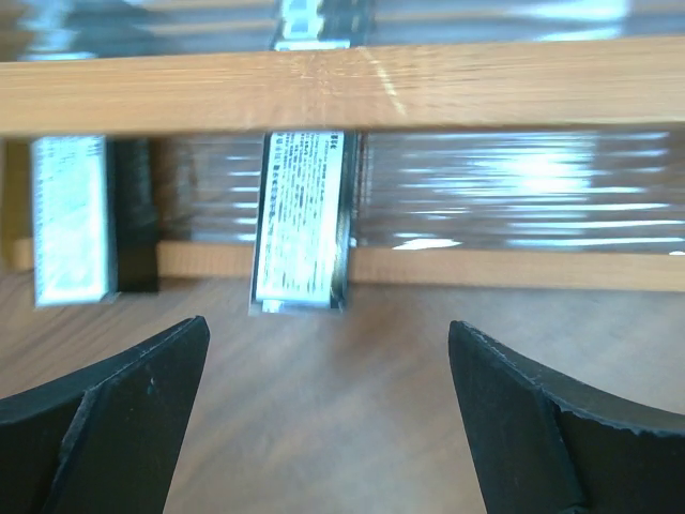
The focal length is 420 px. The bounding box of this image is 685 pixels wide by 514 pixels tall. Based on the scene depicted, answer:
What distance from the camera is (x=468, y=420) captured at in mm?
124

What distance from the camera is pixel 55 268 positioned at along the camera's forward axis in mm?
215

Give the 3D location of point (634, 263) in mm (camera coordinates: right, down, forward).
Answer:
(151, 2, 218)

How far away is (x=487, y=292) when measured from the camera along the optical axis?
251 mm

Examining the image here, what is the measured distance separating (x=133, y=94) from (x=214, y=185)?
16.2cm

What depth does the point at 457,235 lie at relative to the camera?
250mm

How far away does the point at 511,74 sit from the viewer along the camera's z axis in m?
0.10

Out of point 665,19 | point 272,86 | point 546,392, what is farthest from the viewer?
point 665,19

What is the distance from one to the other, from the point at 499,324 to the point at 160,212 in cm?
22.0

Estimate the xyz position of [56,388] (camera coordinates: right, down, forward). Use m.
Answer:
(-0.060, 0.026, 0.084)

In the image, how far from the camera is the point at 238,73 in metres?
0.11

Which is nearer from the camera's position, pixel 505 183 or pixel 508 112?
pixel 508 112

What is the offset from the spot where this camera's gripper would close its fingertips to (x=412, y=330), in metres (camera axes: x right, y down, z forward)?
(0.047, 0.018, 0.107)

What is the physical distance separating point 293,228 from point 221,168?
101mm

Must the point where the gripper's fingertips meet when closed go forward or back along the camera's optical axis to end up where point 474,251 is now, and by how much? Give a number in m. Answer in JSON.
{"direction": "forward", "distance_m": 0.082}

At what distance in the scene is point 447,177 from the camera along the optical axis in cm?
25.3

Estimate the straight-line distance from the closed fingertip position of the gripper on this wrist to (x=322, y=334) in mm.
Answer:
116

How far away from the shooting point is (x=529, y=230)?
24.6cm

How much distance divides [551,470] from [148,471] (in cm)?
9.3

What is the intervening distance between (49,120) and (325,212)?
11.1 centimetres

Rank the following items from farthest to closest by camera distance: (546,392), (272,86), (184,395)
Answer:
(184,395), (272,86), (546,392)

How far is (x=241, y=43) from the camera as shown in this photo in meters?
0.27

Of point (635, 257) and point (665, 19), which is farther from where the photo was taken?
point (665, 19)

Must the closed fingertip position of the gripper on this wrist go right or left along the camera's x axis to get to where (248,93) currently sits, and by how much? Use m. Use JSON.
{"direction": "left", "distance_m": 0.018}

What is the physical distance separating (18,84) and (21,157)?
0.611 ft

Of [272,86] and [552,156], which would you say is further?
[552,156]

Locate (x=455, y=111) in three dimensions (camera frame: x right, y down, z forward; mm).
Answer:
(26, -36, 101)
